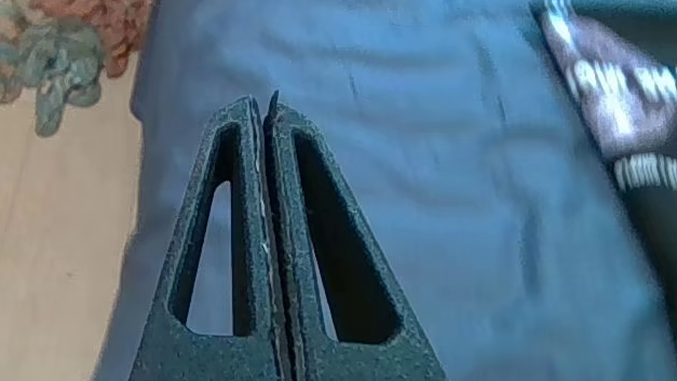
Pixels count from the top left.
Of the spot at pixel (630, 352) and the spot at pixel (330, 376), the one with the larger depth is the spot at pixel (630, 352).
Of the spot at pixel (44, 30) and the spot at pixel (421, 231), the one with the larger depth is the spot at pixel (44, 30).
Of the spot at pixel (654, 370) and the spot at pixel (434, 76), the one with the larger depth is the spot at pixel (434, 76).
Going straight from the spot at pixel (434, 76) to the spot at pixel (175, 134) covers 20.1 cm.
